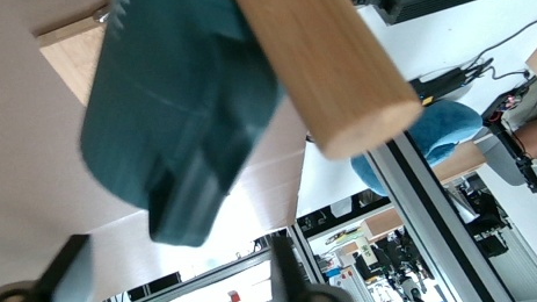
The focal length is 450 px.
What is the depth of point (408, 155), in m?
0.48
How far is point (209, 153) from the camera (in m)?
0.14
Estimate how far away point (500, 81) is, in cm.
116.0
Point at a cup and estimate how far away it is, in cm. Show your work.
Pixel: (176, 110)
Opposite edges: (97, 70), (275, 111)
Apparent size = sqrt((275 - 97)**2 + (111 - 70)**2) = 183 px
Real size ~ 5.9 cm
Depth = focal length * real size / apparent size = 450 * 5.9 / 183 = 14.5 cm
